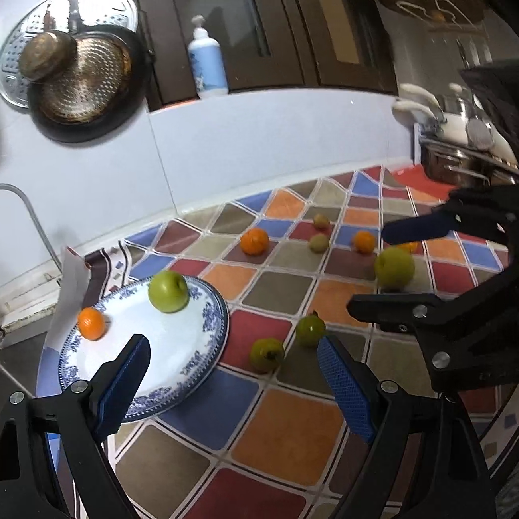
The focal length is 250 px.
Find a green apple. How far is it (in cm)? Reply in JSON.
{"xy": [167, 292], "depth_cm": 26.8}
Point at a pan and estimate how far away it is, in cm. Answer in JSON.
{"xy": [88, 91], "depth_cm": 25.3}
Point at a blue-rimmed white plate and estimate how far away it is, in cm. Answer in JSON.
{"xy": [196, 359], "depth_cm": 21.6}
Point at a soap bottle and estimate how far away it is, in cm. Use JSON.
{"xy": [206, 63], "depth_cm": 32.6}
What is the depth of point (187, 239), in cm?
44.5
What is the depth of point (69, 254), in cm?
35.7
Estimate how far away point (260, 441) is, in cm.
15.1
